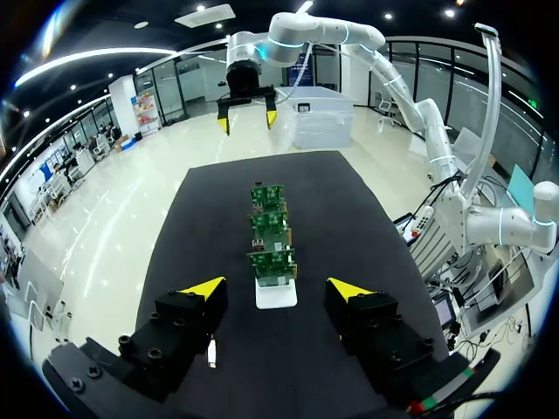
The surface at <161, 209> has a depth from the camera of 6.0 ft.
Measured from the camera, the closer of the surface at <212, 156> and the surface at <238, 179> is the surface at <238, 179>.
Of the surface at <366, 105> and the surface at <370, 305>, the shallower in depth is the surface at <370, 305>.
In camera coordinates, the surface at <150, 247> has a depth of 4.7 ft.
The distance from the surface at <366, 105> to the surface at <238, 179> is 19.5 ft.
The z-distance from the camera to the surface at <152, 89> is 12.6 ft.
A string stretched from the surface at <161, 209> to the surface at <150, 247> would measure 1.8 ft.
